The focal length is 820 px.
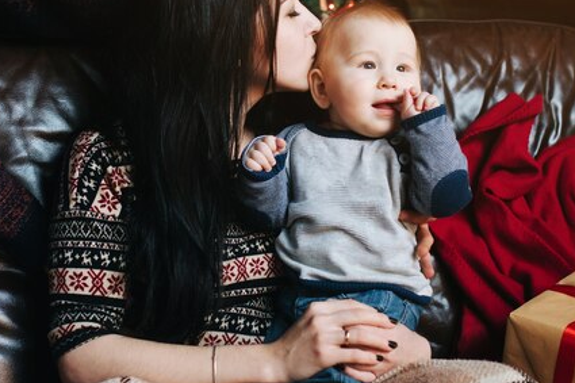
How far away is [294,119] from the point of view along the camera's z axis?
1.60 m

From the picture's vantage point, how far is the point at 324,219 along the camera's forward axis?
135cm

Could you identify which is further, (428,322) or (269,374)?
(428,322)

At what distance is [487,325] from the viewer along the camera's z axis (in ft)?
5.29

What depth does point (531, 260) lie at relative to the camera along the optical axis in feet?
5.32

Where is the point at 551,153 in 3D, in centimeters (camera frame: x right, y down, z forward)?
(56, -8, 175)

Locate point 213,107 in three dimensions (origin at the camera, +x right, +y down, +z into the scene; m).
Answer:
(-0.12, -0.14, 1.36)

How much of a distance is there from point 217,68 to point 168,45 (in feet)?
0.29

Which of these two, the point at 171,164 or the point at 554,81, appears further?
the point at 554,81

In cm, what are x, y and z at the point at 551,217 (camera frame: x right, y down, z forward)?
(54, 5, 166)

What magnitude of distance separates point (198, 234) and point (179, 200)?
0.06 meters

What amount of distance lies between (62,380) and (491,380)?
25.6 inches

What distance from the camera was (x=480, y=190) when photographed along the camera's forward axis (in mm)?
1651

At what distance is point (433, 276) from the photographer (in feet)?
5.37

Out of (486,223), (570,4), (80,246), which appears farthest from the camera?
(570,4)

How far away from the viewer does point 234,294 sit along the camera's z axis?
1408 millimetres

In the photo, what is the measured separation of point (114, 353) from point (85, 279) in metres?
0.12

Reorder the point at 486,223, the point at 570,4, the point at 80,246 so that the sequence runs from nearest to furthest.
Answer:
1. the point at 80,246
2. the point at 486,223
3. the point at 570,4

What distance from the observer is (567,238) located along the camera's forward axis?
1646 mm

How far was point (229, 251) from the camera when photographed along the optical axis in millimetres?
1399

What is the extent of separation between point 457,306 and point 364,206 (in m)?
0.43

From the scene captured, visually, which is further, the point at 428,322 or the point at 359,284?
the point at 428,322

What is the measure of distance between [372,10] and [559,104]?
0.69 meters
